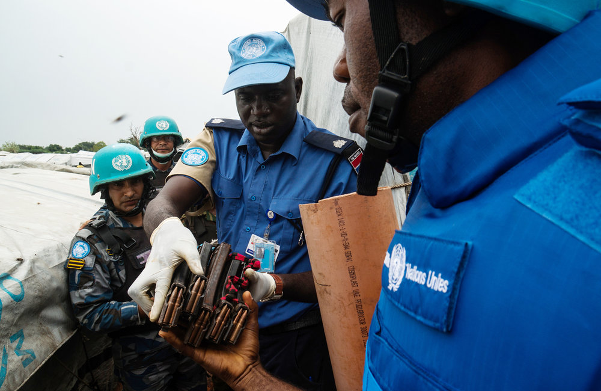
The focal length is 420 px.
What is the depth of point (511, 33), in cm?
51.3
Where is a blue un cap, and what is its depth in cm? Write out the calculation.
Pixel: (258, 60)
Edges: (225, 80), (290, 46)
Size in pixels = sqrt((290 - 225)**2 + (80 - 46)**2) = 73 px
Real size ~ 19.1 cm
Depth = focal length * real size / size in pixels = 420 * 19.1 / 73 = 109.9 cm
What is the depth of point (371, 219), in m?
0.83
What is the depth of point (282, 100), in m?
1.09
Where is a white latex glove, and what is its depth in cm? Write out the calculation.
Pixel: (164, 264)
Edges: (143, 310), (183, 225)
Size in pixels = sqrt((183 - 143)**2 + (310 - 225)**2) = 94 px
Real size ~ 20.2 cm
Depth = focal length * real size / size in pixels = 420 * 20.2 / 94 = 90.3 cm
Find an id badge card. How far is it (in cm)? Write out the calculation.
Pixel: (263, 252)
Edges: (250, 235), (274, 266)
Size in pixels = sqrt((274 - 250)**2 + (266 - 235)**2) = 39 px
Real size ~ 9.8 cm
Depth = focal length * real size / size in pixels = 420 * 9.8 / 39 = 105.5 cm
